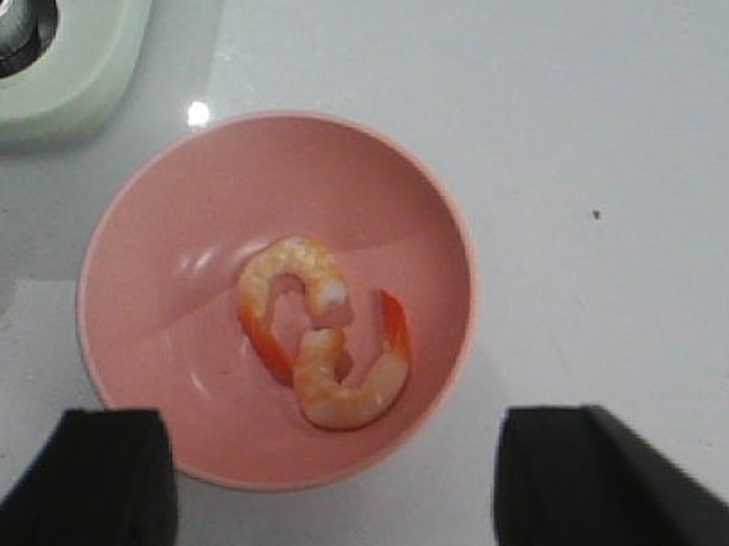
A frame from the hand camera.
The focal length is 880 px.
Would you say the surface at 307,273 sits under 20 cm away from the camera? No.
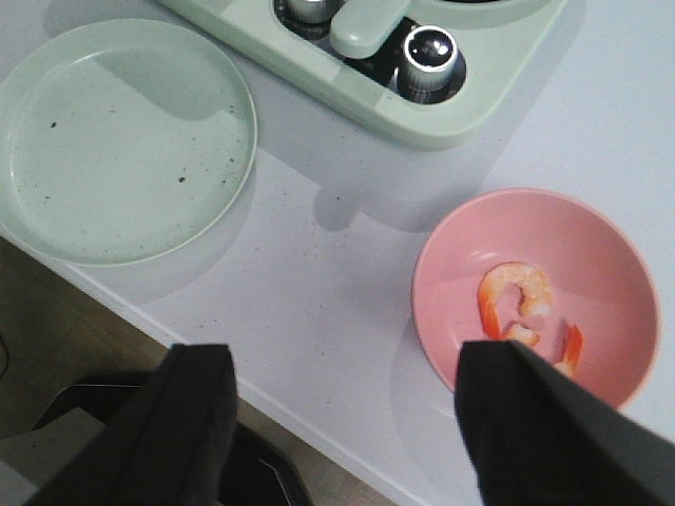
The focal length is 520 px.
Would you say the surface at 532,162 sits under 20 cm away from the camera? No.
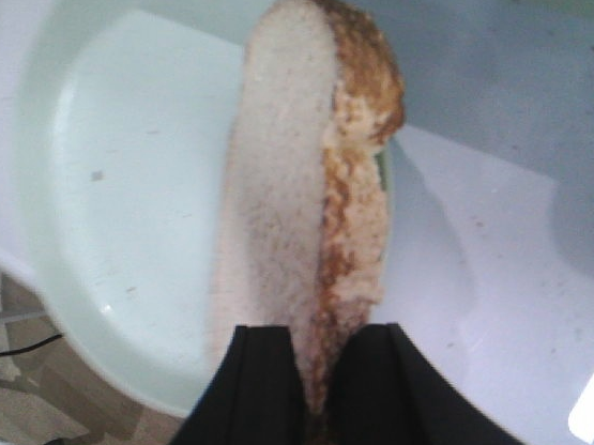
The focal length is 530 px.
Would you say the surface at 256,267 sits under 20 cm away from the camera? Yes.
